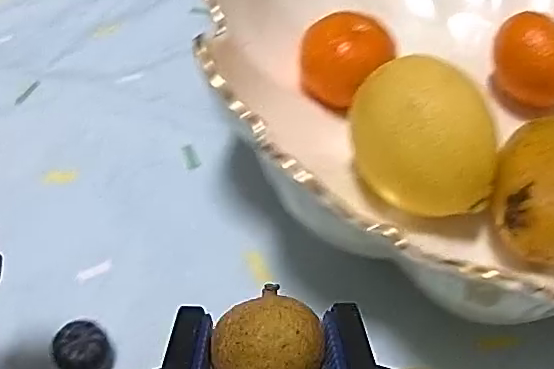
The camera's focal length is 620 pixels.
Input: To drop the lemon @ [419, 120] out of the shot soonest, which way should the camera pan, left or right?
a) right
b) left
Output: b
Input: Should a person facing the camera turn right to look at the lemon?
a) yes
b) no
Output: b
